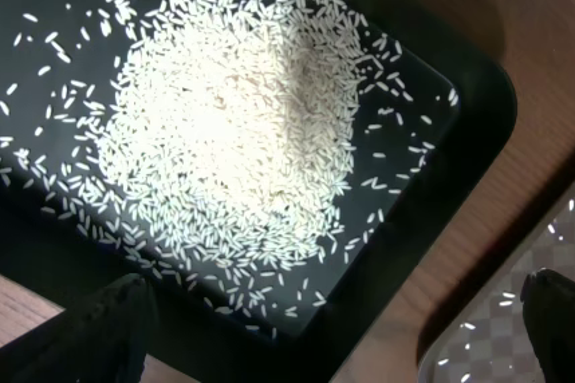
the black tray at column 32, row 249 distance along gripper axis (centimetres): 8
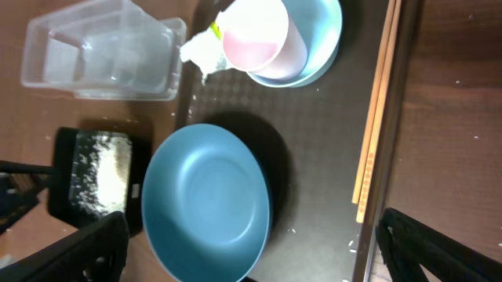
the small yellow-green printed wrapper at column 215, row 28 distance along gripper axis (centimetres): 30
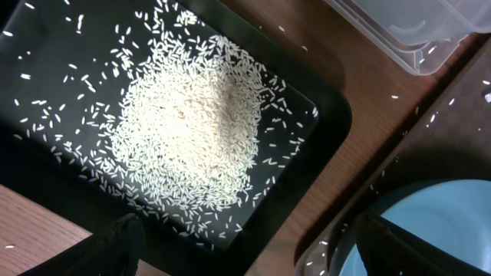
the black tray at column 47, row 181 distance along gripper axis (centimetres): 9
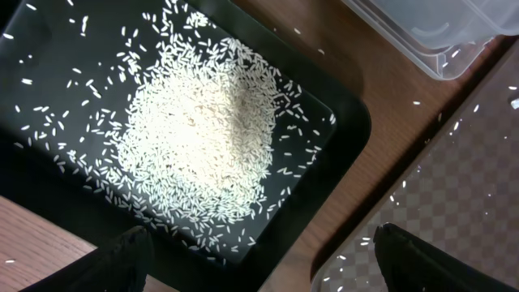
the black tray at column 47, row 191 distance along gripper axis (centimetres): 9
